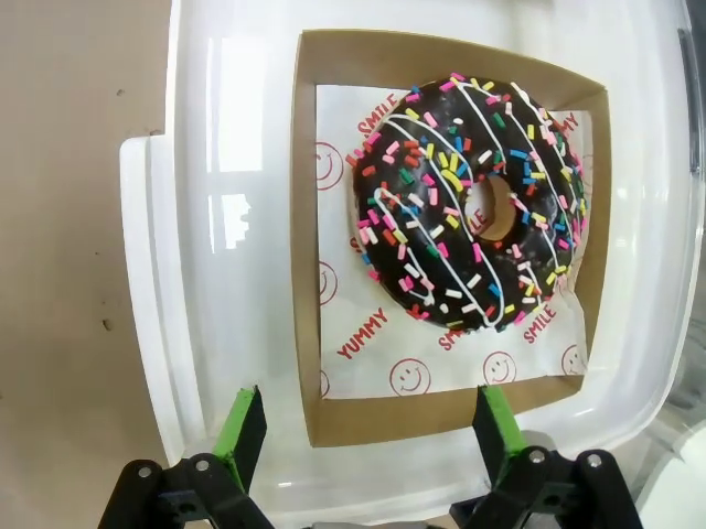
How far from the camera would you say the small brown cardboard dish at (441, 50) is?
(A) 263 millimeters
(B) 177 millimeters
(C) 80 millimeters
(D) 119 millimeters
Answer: (D) 119 millimeters
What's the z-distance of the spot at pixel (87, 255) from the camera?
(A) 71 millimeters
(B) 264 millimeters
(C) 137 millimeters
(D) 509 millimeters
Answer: (C) 137 millimeters
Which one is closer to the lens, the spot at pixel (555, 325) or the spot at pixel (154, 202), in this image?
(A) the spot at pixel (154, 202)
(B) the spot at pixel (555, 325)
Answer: (A) the spot at pixel (154, 202)
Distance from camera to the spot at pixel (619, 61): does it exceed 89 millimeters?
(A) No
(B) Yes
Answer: (B) Yes
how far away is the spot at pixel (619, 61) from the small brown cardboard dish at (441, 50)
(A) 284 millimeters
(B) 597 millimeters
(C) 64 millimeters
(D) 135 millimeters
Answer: (D) 135 millimeters
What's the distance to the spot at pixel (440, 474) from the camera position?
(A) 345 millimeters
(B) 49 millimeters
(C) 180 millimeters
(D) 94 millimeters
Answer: (C) 180 millimeters
